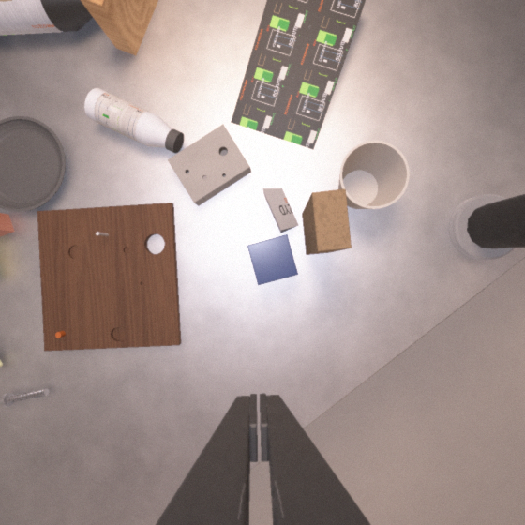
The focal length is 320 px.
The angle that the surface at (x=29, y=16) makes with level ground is 64 deg.
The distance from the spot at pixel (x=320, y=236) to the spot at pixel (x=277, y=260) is 10.0 cm.
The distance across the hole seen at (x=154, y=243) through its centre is 3.0 cm.
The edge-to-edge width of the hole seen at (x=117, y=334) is 2.1 cm.
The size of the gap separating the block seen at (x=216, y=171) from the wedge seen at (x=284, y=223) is 3.9 cm.
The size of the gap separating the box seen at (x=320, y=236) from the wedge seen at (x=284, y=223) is 0.5 cm.
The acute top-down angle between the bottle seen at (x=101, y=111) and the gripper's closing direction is 27 deg.
